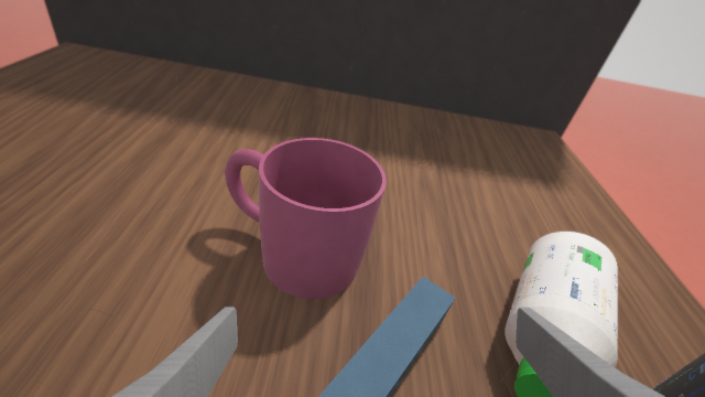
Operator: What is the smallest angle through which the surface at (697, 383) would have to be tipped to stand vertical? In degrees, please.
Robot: 0
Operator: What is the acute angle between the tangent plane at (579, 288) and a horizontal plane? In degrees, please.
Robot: 7
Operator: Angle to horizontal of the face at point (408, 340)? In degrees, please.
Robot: 0
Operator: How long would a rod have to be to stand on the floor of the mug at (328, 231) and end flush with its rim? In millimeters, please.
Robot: 67
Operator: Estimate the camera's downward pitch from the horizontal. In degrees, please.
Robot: 37
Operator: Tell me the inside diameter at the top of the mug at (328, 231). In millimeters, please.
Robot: 67
